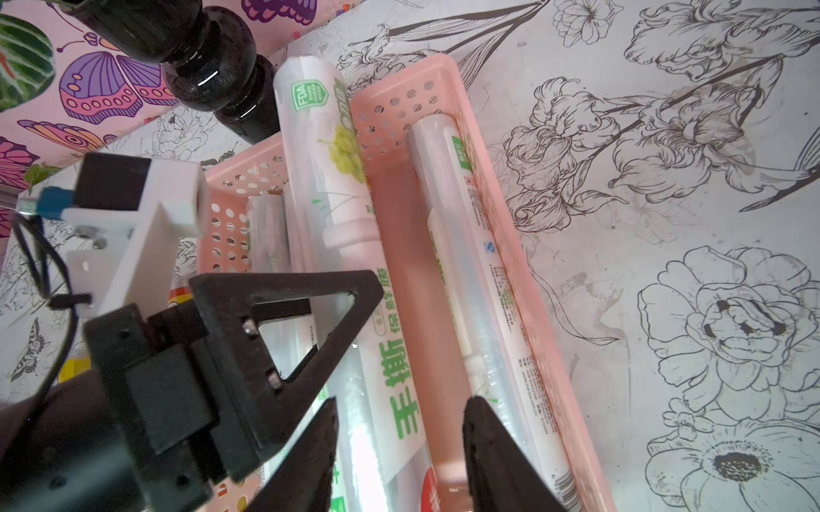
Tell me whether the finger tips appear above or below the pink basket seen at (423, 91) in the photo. below
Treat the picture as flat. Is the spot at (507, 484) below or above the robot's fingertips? below
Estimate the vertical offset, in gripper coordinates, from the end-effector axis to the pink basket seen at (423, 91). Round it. up 0.09 m
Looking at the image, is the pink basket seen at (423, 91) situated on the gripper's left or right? right
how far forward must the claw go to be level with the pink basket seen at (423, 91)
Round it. ~0.20 m
